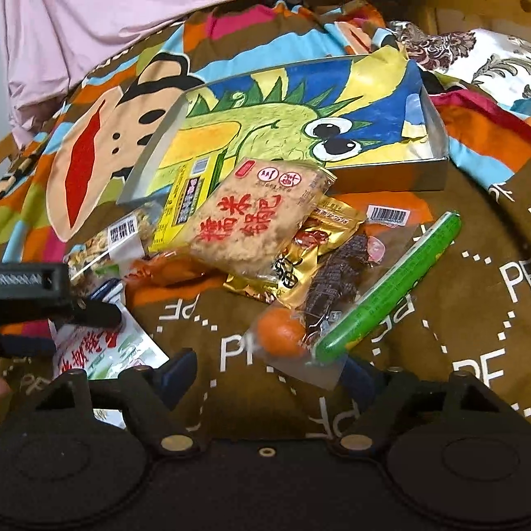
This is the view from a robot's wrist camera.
How far should the jaws open to grab the green stick located at (391, 286) in mm? No need to be exact. Number only.
17

Need depth of the green stick located at (391, 286) from the camera. In mm, please. No need to be exact. Number only.
161

